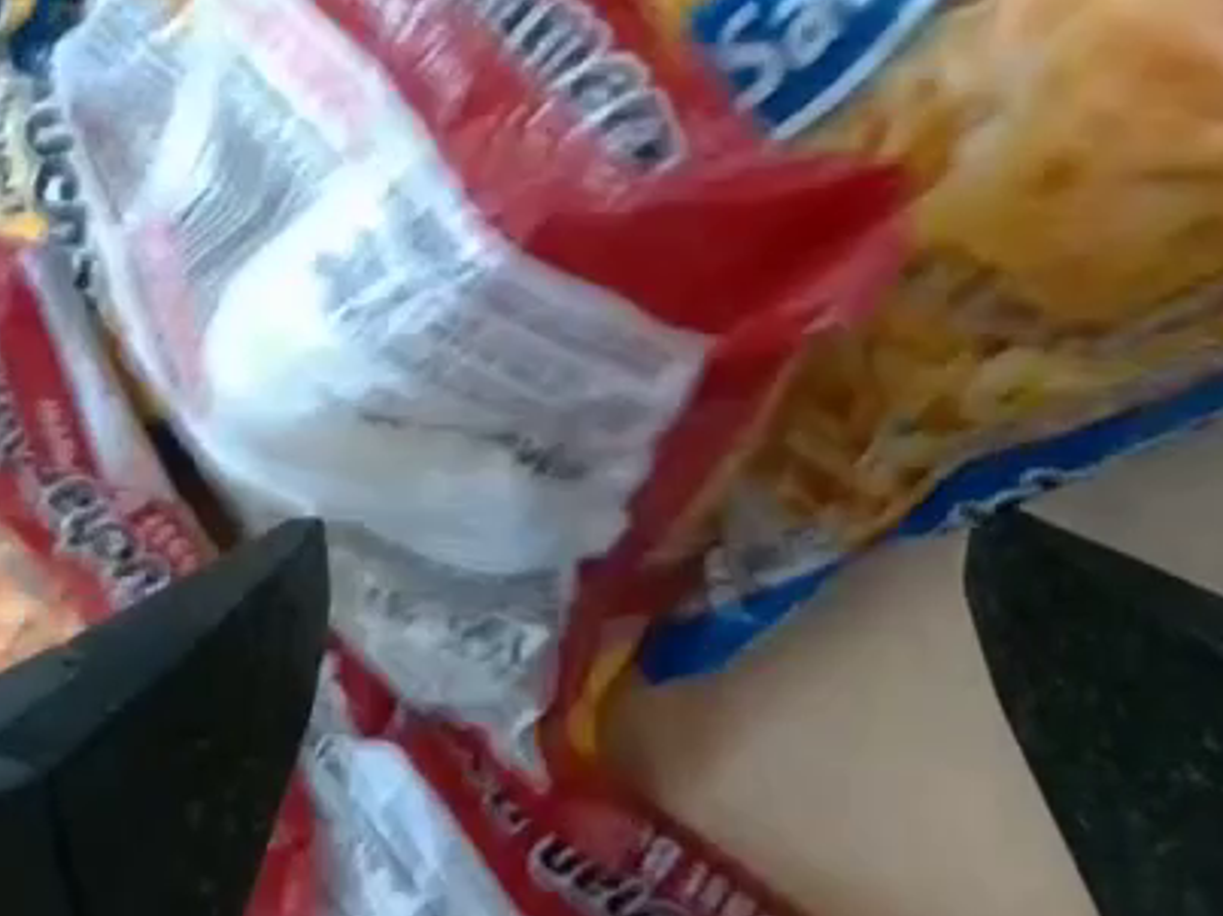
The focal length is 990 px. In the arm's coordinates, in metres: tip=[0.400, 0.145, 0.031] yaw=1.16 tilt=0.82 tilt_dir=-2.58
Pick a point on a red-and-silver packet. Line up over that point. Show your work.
Red-and-silver packet: at (408, 304)
Going straight down, the gripper lands at: (667, 558)
Offset right in the picture ≈ -0.004 m
Offset up in the picture ≈ 0.025 m
Picture right, in the arm's axes = (cos(yaw), sin(yaw)) = (cos(1.16), sin(1.16)) = (0.399, 0.917)
Picture up, in the arm's axes = (-sin(yaw), cos(yaw)) = (-0.917, 0.399)
Move = offset right × picture right + offset up × picture up = -0.004 × (0.399, 0.917) + 0.025 × (-0.917, 0.399) = (-0.025, 0.006) m
Target = tip + move = (0.400, 0.145) + (-0.025, 0.006) = (0.375, 0.151) m
Length of the move = √((-0.025)² + 0.006²) = 0.026 m
Lined up to begin with (within 0.02 m)? 0.026 ≥ 0.02, so no
